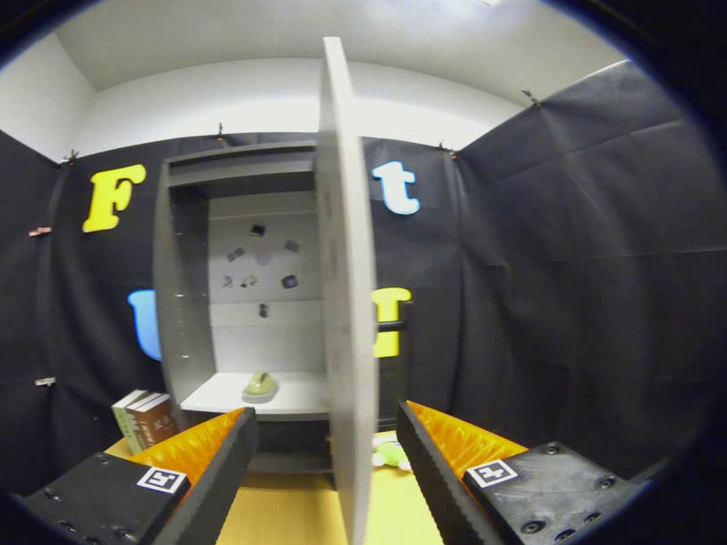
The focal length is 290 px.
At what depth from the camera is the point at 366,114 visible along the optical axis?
1285mm

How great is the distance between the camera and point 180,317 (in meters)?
0.556

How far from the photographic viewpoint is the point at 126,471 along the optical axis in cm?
4.7

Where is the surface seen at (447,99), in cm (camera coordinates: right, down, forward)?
(55.7, -121.8, 142.3)

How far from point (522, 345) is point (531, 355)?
0.062 m

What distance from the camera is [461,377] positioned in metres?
1.166

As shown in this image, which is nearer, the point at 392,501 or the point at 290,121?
the point at 392,501

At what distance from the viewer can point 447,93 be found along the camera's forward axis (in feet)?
4.703

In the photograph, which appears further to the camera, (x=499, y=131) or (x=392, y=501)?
(x=499, y=131)

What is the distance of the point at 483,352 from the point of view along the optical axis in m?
1.138

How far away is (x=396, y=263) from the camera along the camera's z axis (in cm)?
119.7

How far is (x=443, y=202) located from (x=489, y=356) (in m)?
0.794

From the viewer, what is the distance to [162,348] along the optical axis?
0.463m

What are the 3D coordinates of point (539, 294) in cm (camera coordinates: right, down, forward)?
(64.0, 7.7, 90.7)

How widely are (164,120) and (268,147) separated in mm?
1063

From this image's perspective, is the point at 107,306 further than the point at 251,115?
No

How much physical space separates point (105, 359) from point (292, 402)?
0.817m

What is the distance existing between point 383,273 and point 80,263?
126.6cm

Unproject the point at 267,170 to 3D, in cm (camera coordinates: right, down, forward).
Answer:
(-20.2, -26.0, 57.4)

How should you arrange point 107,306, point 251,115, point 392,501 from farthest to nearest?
1. point 251,115
2. point 107,306
3. point 392,501

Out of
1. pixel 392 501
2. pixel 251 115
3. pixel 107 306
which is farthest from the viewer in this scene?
pixel 251 115

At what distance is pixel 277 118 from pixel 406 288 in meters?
1.075

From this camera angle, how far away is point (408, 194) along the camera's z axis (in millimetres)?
1229
